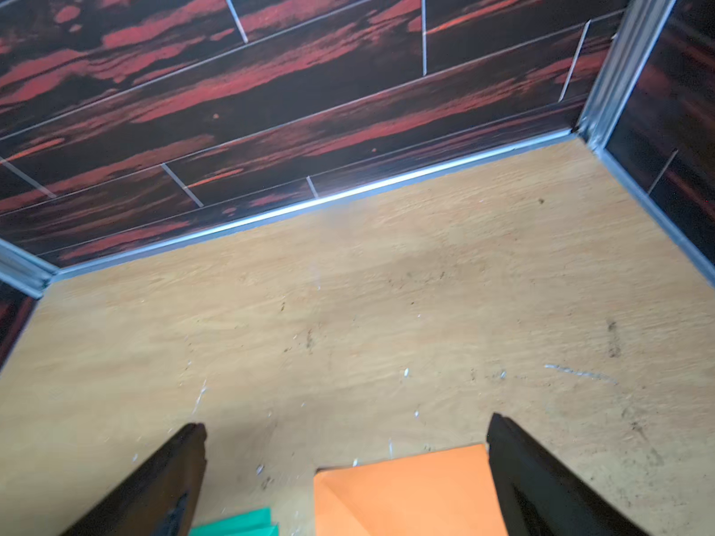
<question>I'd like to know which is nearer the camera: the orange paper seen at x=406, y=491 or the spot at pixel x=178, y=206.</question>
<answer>Looks like the orange paper seen at x=406, y=491.</answer>
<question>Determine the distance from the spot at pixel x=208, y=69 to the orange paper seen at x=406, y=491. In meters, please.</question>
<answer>approx 0.551 meters</answer>
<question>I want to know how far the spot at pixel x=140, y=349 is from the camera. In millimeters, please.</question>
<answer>I'd estimate 493 millimeters.</answer>
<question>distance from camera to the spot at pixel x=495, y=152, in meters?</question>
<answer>The camera is 0.572 meters from the spot at pixel x=495, y=152.</answer>
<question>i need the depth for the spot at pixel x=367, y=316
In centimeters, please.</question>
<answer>Roughly 43.7 centimeters from the viewpoint.</answer>
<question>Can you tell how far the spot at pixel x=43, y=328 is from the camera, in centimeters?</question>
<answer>Roughly 57.4 centimeters from the viewpoint.</answer>
